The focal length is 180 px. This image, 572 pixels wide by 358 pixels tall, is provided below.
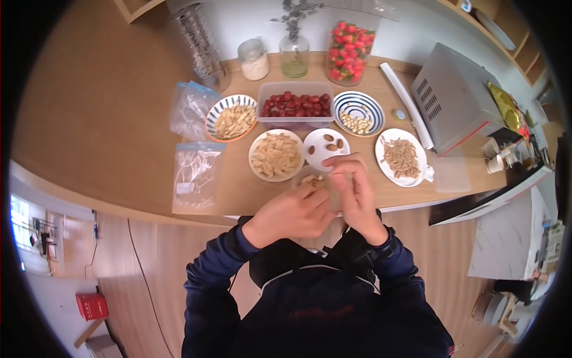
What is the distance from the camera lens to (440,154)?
0.453 m

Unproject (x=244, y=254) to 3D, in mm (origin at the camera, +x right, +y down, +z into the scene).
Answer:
(-80, 131, 289)

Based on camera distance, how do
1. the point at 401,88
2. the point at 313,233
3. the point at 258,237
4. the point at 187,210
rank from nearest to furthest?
the point at 313,233
the point at 258,237
the point at 187,210
the point at 401,88

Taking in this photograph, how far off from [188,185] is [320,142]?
415mm

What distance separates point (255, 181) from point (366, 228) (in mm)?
334

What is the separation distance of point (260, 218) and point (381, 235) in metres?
0.214

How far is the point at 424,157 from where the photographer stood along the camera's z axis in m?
0.469

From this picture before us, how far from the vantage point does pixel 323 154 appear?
49.8 centimetres

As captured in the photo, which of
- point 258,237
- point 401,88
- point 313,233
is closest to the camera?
point 313,233

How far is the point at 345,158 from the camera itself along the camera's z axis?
25.6 centimetres

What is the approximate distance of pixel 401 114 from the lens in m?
0.520

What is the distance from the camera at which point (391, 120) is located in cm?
52.4

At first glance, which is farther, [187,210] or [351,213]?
[187,210]

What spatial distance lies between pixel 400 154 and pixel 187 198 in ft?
2.133

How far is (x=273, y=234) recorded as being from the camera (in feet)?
0.900

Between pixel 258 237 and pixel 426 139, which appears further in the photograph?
pixel 426 139

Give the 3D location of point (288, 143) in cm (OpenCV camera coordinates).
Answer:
(-0.5, -9.4, 49.6)

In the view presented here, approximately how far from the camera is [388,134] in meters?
0.501

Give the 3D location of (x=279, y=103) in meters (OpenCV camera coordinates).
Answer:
(-0.037, -0.243, 0.556)

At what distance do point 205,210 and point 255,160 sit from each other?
206mm

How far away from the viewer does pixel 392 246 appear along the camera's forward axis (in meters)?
0.293

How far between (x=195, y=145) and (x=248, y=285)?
52.2 cm
